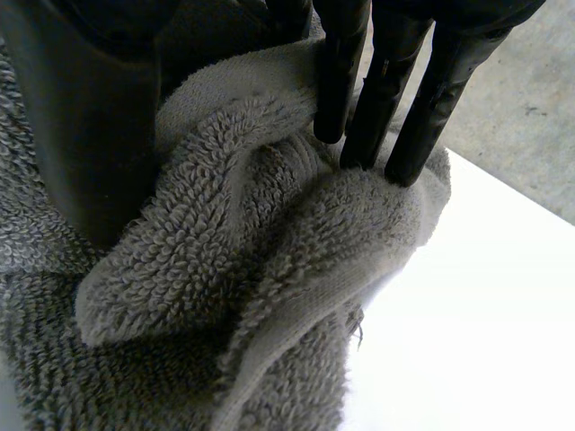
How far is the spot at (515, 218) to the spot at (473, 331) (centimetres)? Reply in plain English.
approx 25.3cm
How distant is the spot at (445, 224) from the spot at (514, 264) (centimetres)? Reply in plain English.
Roughly 9.1cm in a straight line.
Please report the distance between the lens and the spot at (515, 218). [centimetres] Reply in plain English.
About 49.8cm from the camera.
